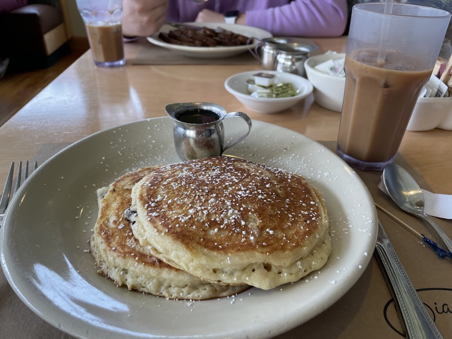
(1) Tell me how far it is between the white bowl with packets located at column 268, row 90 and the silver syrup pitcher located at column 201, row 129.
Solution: 0.156 meters.
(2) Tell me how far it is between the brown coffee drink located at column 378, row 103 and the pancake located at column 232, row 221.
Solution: 0.196 meters.
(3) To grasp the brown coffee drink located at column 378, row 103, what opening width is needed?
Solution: 0.070 meters.
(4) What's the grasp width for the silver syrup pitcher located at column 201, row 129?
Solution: 0.082 meters.
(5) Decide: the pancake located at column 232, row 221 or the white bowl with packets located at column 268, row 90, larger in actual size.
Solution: The pancake.
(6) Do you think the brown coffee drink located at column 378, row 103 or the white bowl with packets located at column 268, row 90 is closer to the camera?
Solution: The brown coffee drink.
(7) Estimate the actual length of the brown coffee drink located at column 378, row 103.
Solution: 0.115 meters.
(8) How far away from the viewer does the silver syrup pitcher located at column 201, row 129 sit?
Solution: 0.408 meters.
